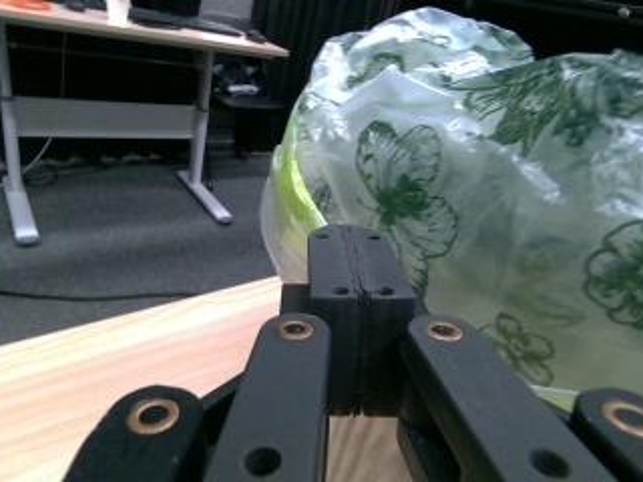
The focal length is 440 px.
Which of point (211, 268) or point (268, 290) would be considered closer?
point (268, 290)

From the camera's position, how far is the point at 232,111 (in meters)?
2.07

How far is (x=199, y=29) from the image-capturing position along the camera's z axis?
156.0cm

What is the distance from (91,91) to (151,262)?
0.77 meters

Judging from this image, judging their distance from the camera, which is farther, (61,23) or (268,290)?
(61,23)

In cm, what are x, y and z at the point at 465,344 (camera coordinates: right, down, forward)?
(2.4, 1.7, 7.2)

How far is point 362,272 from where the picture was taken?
0.09 m

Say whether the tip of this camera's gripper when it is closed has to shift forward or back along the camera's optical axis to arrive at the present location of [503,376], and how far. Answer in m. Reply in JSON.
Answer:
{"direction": "back", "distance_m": 0.049}

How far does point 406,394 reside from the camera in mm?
78

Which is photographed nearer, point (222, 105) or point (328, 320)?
point (328, 320)

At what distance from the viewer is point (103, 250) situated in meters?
1.52

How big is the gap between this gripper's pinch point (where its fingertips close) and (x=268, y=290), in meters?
0.39

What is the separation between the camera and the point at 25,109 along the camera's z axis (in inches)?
61.00

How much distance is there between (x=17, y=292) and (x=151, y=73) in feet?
3.42

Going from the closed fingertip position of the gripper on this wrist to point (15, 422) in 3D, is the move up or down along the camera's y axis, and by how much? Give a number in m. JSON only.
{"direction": "down", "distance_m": 0.116}

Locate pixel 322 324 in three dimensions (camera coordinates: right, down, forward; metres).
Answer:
(0.000, 0.014, 0.075)

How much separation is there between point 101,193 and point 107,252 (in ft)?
1.51

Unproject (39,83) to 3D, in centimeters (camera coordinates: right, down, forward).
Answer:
(-105.4, -58.9, 158.1)

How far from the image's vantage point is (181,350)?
0.38m

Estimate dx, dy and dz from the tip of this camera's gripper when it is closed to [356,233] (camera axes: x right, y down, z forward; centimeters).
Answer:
(0.4, -0.9, 0.5)

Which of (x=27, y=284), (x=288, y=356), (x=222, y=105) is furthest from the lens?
(x=222, y=105)

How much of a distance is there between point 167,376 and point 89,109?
66.34 inches

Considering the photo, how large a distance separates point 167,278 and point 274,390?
151.4 cm

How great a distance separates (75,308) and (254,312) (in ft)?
3.40

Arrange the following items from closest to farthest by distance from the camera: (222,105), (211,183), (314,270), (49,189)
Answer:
1. (314,270)
2. (49,189)
3. (222,105)
4. (211,183)

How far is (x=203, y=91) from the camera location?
192.5 cm

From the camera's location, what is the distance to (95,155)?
2071 millimetres
